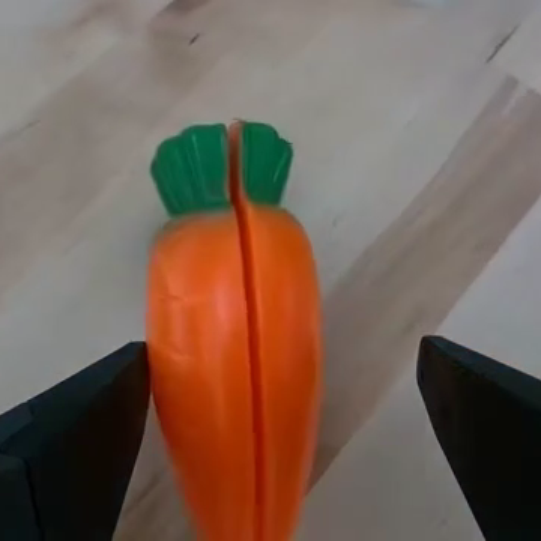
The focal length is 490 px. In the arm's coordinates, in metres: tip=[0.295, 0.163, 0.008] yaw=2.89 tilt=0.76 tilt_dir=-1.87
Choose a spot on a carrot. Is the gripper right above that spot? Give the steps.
Carrot: pixel (236, 382)
Spot straight below the gripper: (282, 360)
Offset right in the picture ~ -0.011 m
Offset up in the picture ~ -0.008 m
Picture right, in the arm's axes = (cos(yaw), sin(yaw)) = (cos(2.89), sin(2.89)) = (-0.969, 0.249)
Picture up, in the arm's axes = (-sin(yaw), cos(yaw)) = (-0.249, -0.969)
Move = offset right * picture right + offset up * picture up = -0.011 * (-0.969, 0.249) + (-0.008) * (-0.249, -0.969) = (0.013, 0.005) m
Goal = tip + move = (0.295, 0.163) + (0.013, 0.005) = (0.308, 0.168) m
Distance to move = sqrt(0.013**2 + 0.005**2) = 0.014 m
Lined up (within 0.02 m)? 0.014 < 0.02, so yes
